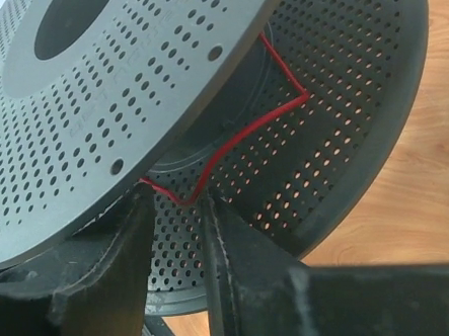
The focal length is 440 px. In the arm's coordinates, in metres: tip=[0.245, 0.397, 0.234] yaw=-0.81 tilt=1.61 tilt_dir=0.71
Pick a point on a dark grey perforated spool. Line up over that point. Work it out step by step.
Dark grey perforated spool: pixel (348, 21)
Spot straight below the gripper: (178, 193)
Gap right in the image ≈ 0.068 m
Gap up in the image ≈ 0.042 m
Image right, in the arm's axes = (cos(yaw), sin(yaw)) = (cos(-0.81), sin(-0.81)) = (0.689, -0.724)
Image up, in the arm's axes = (-sin(yaw), cos(yaw)) = (0.724, 0.689)
Move = gap right * image right + gap up * image up = 0.068 * (0.689, -0.724) + 0.042 * (0.724, 0.689) = (0.077, -0.020) m
Target = tip + move = (0.245, 0.397) + (0.077, -0.020) = (0.322, 0.377) m
Distance to move = sqrt(0.077^2 + (-0.020)^2) = 0.080 m
Already lined up (within 0.02 m)? 0.080 >= 0.02, so no
